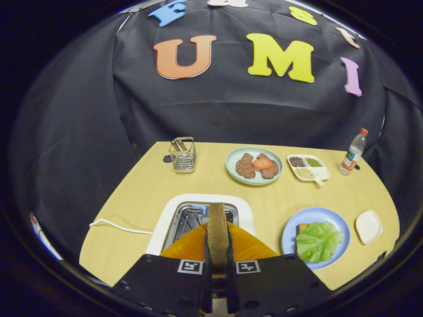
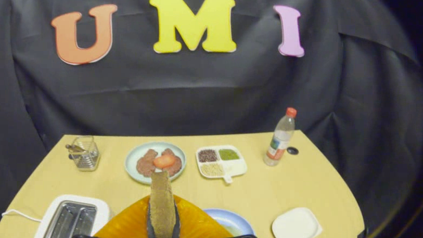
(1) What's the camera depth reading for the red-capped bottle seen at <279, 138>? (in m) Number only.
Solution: 0.537
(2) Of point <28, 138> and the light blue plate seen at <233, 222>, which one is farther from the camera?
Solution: point <28, 138>
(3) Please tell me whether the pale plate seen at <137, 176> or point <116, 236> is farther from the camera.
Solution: pale plate seen at <137, 176>
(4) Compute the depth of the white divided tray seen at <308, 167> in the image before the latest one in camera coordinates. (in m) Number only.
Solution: 0.444
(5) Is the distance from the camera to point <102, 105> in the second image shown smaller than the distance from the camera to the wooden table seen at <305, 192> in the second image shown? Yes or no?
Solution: No
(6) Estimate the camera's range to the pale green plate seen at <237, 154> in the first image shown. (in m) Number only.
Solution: 0.547
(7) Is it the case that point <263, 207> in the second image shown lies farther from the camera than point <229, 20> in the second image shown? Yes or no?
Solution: No
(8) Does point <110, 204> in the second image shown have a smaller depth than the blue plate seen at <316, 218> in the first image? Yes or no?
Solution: No
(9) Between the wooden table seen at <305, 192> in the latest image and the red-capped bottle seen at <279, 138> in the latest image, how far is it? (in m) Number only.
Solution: 0.238
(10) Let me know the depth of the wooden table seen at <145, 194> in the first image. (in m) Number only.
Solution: 0.401
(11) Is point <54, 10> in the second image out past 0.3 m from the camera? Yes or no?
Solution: Yes
